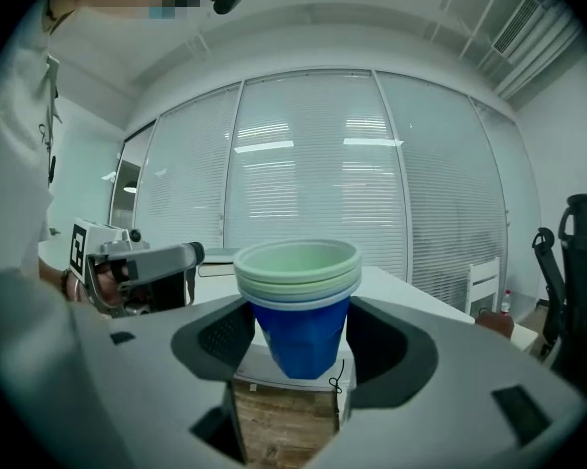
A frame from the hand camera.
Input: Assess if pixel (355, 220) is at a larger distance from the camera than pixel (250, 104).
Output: Nope
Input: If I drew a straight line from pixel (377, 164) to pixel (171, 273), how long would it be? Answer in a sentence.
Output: Going straight from pixel (377, 164) to pixel (171, 273) covers 96.5 centimeters.
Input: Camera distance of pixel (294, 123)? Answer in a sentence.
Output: The distance between the lens and pixel (294, 123) is 82.7 centimeters.
